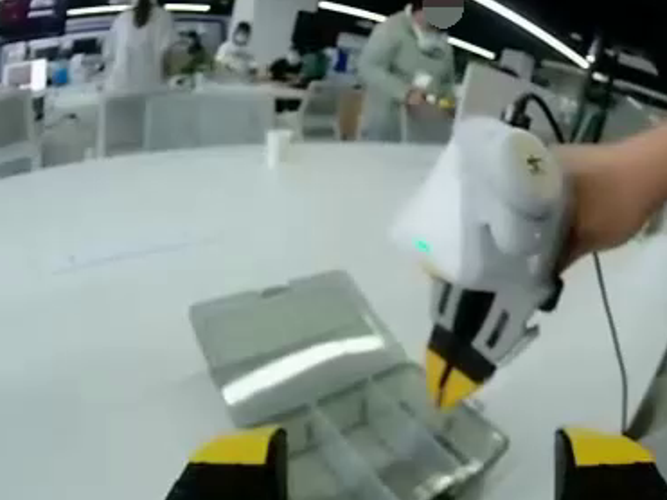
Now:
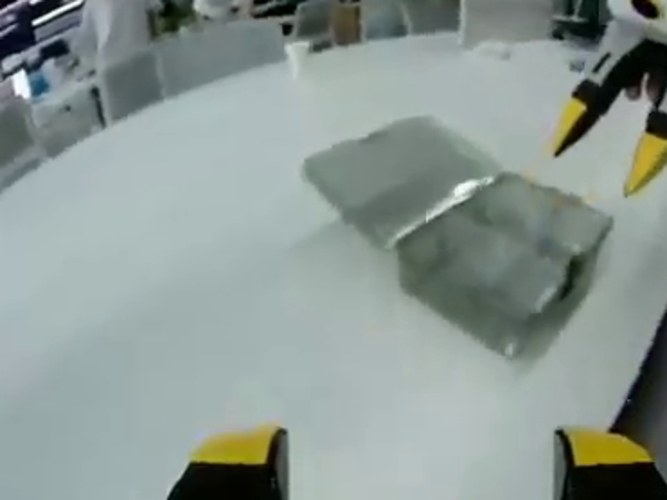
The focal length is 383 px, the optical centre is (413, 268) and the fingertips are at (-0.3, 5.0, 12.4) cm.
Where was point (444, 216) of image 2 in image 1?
[320, 400]
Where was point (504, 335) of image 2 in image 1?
out of view
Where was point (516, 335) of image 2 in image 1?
out of view
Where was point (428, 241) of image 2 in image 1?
[297, 424]
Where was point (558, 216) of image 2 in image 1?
[451, 426]
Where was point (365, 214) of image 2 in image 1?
[235, 378]
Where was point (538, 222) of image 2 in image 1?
[425, 428]
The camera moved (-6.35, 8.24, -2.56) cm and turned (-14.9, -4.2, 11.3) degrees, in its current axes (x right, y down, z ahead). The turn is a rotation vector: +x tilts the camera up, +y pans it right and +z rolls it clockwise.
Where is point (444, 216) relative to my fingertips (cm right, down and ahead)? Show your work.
In image 1: (320, 400)
Lens distortion: too large to triangulate
Estimated depth: about 30.6 cm
Right of the camera = (x - centre x) * depth / focal length = (444 - 413) * 30.6 / 383 = 2.5 cm
Down from the camera = (y - centre y) * depth / focal length = (216 - 268) * 30.6 / 383 = -4.2 cm
Offset = (right, down, depth) - fingertips = (2.5, -4.2, 30.6) - (-0.3, 5.0, 12.4) = (2.8, -9.2, 18.2) cm
If I closed now, would that point be between the fingertips? no
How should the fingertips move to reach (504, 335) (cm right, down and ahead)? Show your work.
In image 1: out of view, so can't triangulate
Estimated depth: about 24.9 cm
Right of the camera: about 6.1 cm
Down from the camera: about 4.5 cm
Offset = (right, down, depth) - fingertips = (6.1, 4.5, 24.9) - (-0.3, 5.0, 12.4) = (6.4, -0.5, 12.5) cm
If I closed now, would that point be between the fingertips? no
